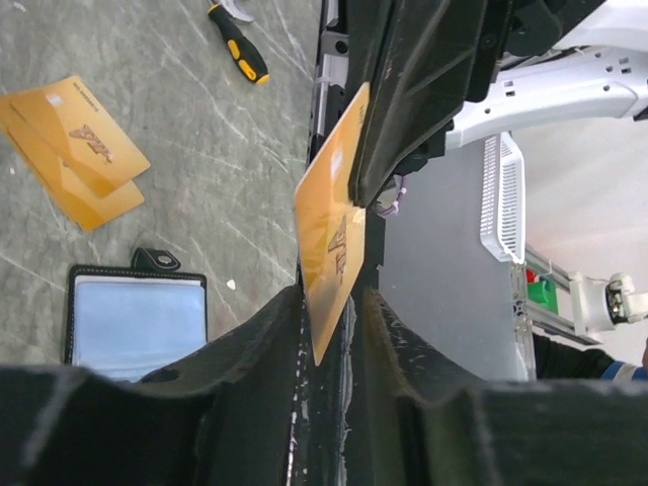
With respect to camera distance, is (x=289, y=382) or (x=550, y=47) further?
(x=550, y=47)

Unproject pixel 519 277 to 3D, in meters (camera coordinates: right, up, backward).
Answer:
(0.392, -0.070, -0.850)

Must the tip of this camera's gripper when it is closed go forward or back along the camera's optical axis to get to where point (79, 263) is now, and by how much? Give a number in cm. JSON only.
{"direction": "forward", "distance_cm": 17.4}

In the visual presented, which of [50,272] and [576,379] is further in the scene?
[576,379]

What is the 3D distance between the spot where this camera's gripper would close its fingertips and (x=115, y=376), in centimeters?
23.6

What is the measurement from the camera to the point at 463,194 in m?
0.758

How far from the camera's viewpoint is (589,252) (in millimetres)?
2176

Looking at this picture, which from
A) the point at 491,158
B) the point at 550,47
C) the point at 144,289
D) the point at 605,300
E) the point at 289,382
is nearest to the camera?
the point at 289,382

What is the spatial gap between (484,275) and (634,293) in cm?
45.0

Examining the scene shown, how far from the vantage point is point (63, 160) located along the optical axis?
329mm

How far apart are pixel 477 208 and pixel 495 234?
0.064m

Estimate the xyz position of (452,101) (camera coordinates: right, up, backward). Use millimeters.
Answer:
(53, 58, -177)

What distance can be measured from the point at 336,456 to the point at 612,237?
2247mm

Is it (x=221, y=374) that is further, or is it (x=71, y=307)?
(x=71, y=307)

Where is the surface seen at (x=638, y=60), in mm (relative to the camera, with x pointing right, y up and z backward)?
(289, 168, -382)

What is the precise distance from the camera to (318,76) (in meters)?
0.562

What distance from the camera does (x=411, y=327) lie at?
571 millimetres

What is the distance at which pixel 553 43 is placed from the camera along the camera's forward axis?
0.843 ft

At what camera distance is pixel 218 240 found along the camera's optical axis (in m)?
0.405

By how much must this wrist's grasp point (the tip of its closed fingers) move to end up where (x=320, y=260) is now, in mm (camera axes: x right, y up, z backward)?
(-4, 13, 23)

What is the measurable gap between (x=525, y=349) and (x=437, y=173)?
1.241 feet

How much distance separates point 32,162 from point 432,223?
511 mm

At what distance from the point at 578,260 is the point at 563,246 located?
0.106 m

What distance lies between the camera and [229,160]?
1.420 feet

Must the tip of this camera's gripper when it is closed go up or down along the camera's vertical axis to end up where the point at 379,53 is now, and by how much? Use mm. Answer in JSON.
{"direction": "up", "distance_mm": 77}

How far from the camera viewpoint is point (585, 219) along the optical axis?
192.6 centimetres

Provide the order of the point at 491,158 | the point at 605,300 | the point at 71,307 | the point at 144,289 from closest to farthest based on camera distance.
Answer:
the point at 71,307
the point at 144,289
the point at 491,158
the point at 605,300
